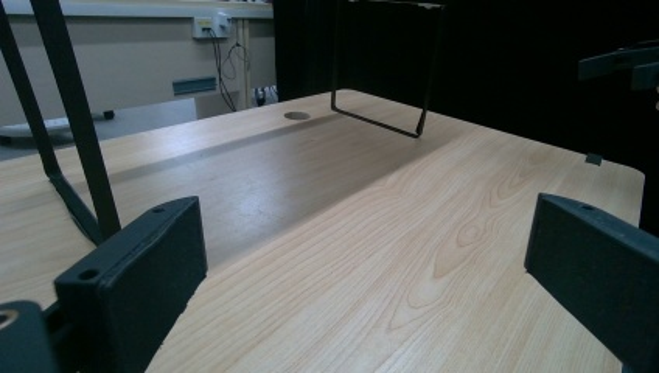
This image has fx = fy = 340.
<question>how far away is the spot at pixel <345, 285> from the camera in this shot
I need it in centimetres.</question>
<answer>29.2</answer>
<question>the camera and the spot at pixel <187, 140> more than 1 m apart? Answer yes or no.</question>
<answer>no</answer>
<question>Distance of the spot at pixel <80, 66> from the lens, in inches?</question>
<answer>51.8</answer>
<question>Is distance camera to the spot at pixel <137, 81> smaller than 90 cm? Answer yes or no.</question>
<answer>no</answer>
